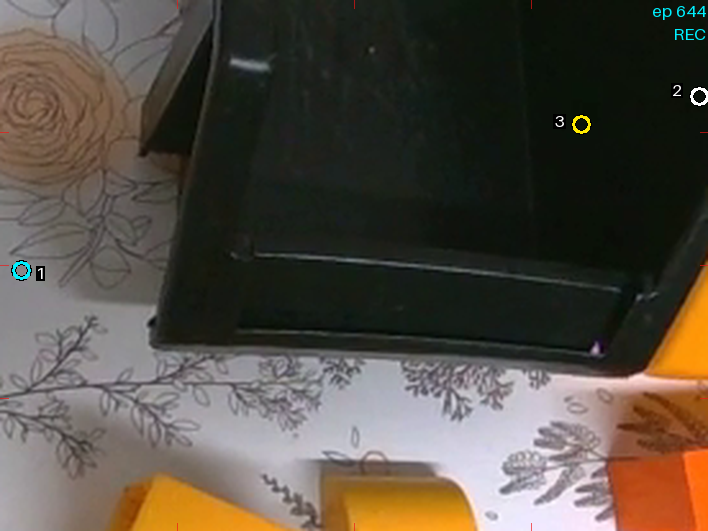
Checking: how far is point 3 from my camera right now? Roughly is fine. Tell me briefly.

Depth: 26 centimetres.

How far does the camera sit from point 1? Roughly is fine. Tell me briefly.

Close to 22 centimetres.

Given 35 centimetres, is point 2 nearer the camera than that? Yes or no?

Yes.

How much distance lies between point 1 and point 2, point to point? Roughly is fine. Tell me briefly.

~16 centimetres

